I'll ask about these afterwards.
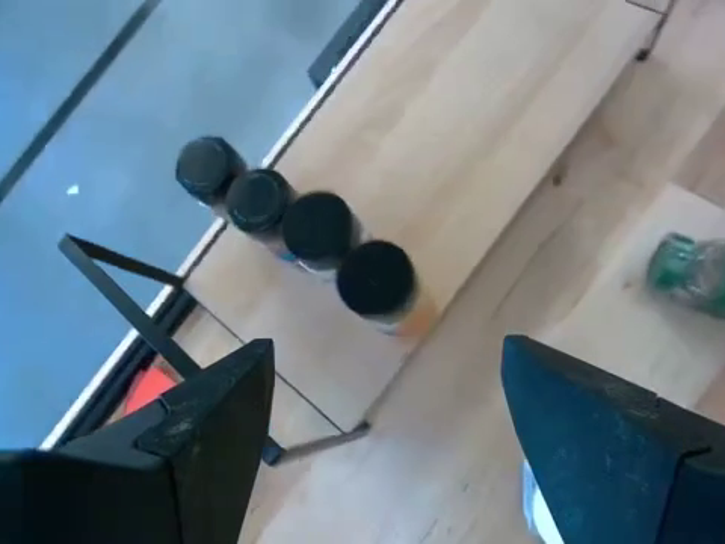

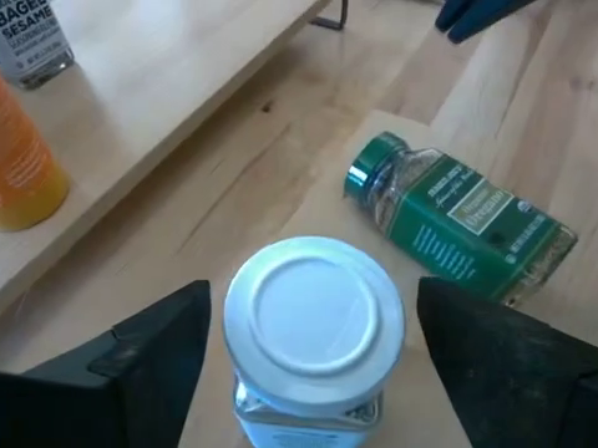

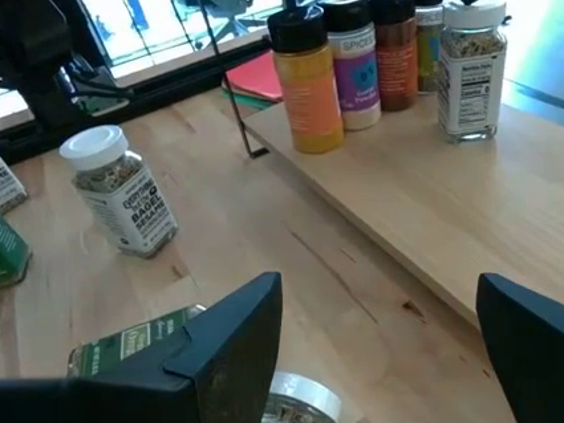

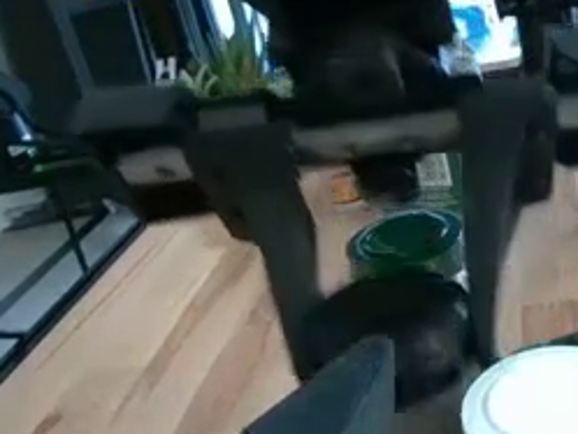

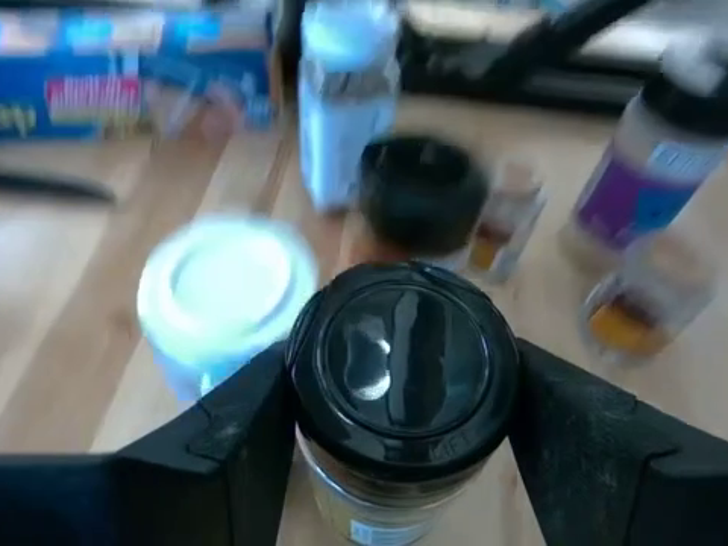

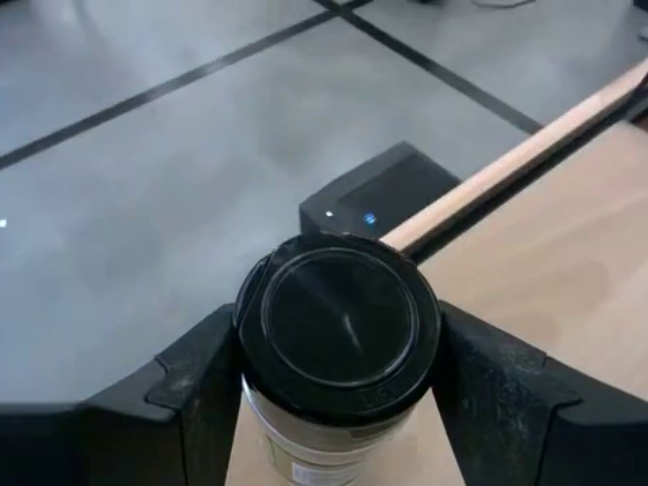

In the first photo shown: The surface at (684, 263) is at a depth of 34 centimetres.
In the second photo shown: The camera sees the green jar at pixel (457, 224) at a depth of 19 centimetres.
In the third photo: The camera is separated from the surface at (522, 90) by 198 centimetres.
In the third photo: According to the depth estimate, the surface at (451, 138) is 34 centimetres from the camera.
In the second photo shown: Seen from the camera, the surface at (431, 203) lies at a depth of 20 centimetres.
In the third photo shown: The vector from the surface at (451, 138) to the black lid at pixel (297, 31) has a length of 15 centimetres.
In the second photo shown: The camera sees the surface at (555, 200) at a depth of 26 centimetres.
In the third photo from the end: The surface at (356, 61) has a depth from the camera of 23 centimetres.
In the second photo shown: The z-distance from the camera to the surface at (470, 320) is 8 centimetres.
